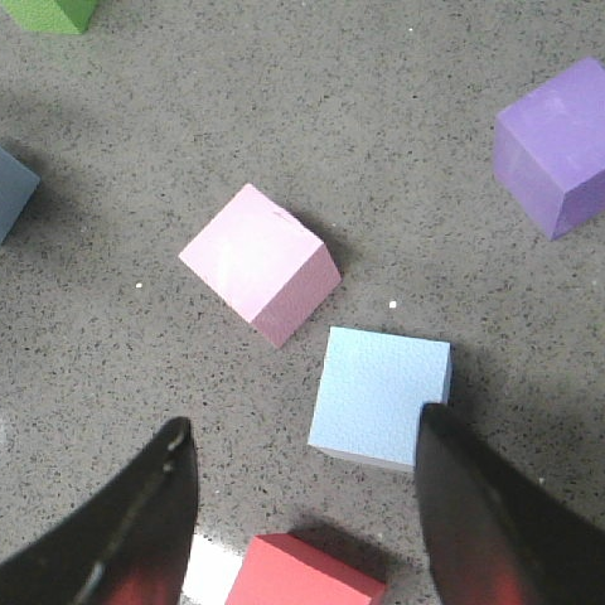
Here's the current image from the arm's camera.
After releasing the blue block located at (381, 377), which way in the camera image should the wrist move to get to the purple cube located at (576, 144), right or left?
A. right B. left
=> A
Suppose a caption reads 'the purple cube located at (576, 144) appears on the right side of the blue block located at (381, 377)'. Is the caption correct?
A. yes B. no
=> A
